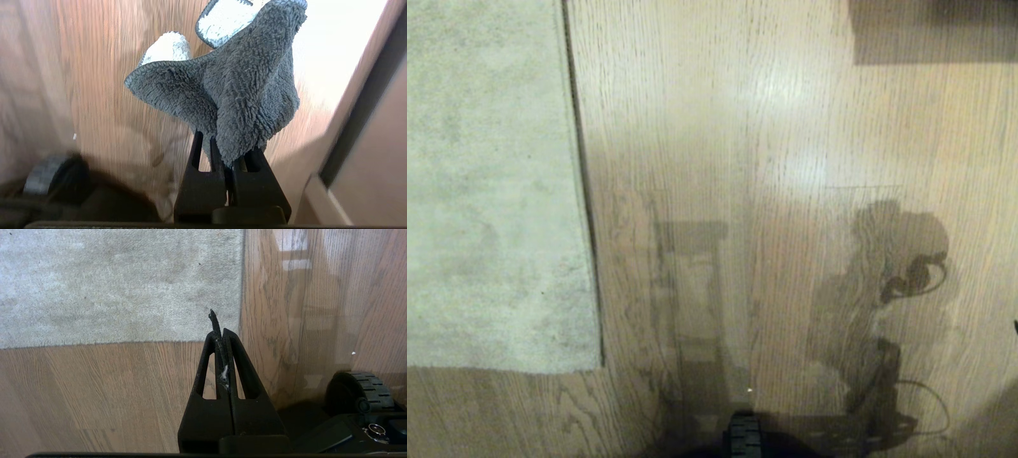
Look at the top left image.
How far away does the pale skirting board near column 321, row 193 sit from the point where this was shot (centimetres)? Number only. 48.5
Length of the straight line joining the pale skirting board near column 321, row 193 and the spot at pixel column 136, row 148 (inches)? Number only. 18.1
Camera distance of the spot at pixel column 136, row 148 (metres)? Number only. 0.512
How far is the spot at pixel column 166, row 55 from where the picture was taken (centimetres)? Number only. 14.1
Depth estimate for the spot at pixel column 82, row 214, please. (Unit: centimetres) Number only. 38.4
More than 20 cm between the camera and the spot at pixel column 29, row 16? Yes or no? yes
